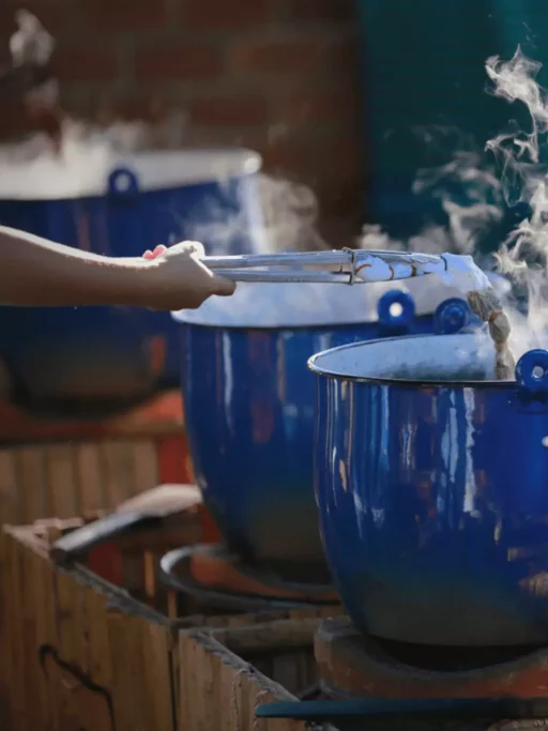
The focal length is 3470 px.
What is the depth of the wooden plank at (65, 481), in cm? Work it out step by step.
Endpoints: (61, 444), (65, 518)
Actual size ≈ 9.7 cm
Apparent size = √((65 − 61)² + (518 − 444)²) = 74 px
Distance from the camera = focal length × actual size ÷ apparent size = 3470 × 9.7 ÷ 74 = 454.9 cm
